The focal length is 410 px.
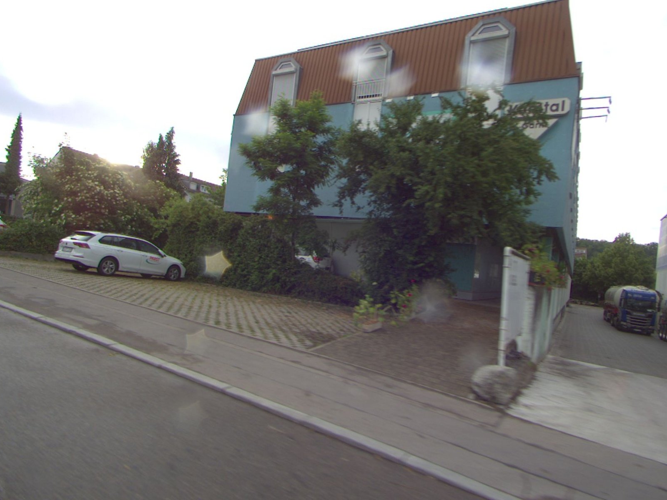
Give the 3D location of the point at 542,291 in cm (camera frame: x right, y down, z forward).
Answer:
(490, 95, 953)

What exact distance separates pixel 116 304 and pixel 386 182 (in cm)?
664

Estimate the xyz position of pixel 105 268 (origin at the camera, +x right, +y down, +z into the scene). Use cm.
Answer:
(-771, 61, 1401)

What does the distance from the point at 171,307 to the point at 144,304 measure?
0.55 m

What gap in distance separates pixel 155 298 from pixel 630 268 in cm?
7497

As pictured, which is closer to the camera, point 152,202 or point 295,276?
point 295,276

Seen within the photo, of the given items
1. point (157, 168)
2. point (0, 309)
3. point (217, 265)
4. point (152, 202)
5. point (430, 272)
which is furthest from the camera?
point (157, 168)

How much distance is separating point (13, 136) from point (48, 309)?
161 feet

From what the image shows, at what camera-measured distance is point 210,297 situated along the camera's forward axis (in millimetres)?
11468

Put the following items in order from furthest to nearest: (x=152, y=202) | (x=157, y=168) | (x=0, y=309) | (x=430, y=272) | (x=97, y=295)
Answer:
(x=157, y=168) → (x=152, y=202) → (x=430, y=272) → (x=97, y=295) → (x=0, y=309)

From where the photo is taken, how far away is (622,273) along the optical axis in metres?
66.2

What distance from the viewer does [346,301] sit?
1373cm

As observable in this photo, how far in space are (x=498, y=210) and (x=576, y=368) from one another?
190 inches

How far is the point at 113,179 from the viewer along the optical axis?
2030cm

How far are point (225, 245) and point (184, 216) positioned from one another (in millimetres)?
2627

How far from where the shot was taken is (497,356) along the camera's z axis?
22.2 feet

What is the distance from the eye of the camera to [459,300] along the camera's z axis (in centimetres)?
1577

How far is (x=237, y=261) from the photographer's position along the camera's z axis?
16.3 m

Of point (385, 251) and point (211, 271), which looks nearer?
point (385, 251)

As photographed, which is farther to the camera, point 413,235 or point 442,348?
point 413,235

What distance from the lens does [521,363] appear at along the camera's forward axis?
7.18 metres

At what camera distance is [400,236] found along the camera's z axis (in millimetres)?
11979

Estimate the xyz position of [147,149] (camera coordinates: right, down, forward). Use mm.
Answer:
(-19484, -10079, 43601)
